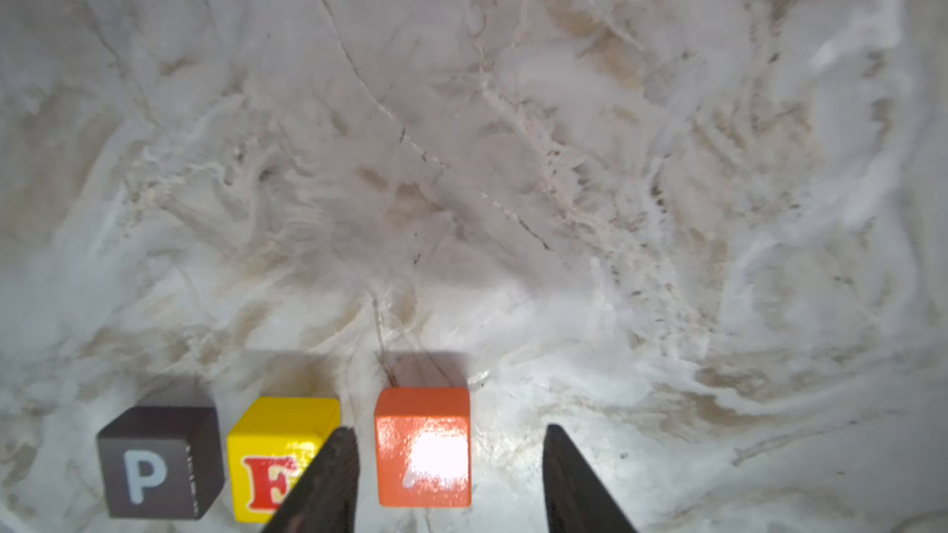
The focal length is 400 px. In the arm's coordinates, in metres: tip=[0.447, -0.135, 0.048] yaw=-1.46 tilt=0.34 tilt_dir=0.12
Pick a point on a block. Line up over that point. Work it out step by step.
Block: pixel (421, 415)
Going straight down, the gripper lands at: (453, 369)
Error right in the picture ≈ -0.010 m
Error up in the picture ≈ -0.007 m
Picture right, in the arm's axes = (cos(yaw), sin(yaw)) = (cos(-1.46), sin(-1.46)) = (0.111, -0.994)
Picture up, in the arm's axes = (-sin(yaw), cos(yaw)) = (0.994, 0.111)
Move = error right × picture right + error up × picture up = -0.010 × (0.111, -0.994) + (-0.007) × (0.994, 0.111) = (-0.008, 0.009) m
New position = tip + move = (0.447, -0.135) + (-0.008, 0.009) = (0.439, -0.126) m
Length of the move = √((-0.008)² + 0.009²) = 0.012 m
Lined up before the move (within 0.02 m)? 0.012 < 0.02, so yes
